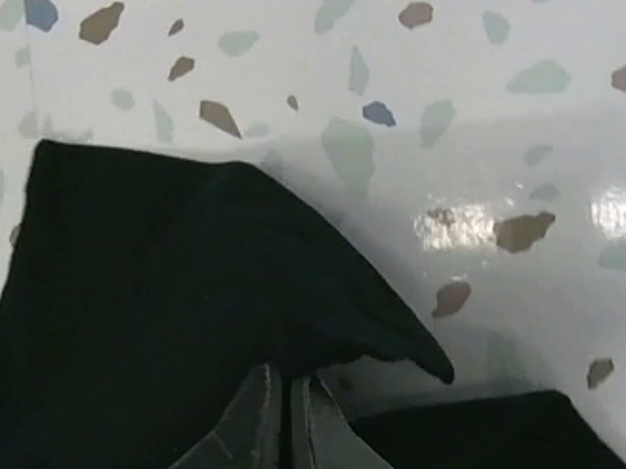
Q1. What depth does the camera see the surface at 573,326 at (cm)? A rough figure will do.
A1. The depth is 22 cm.

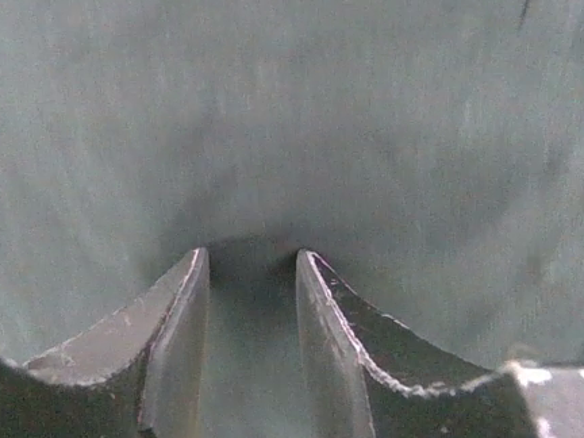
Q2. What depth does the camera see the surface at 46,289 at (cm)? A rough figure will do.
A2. The depth is 17 cm.

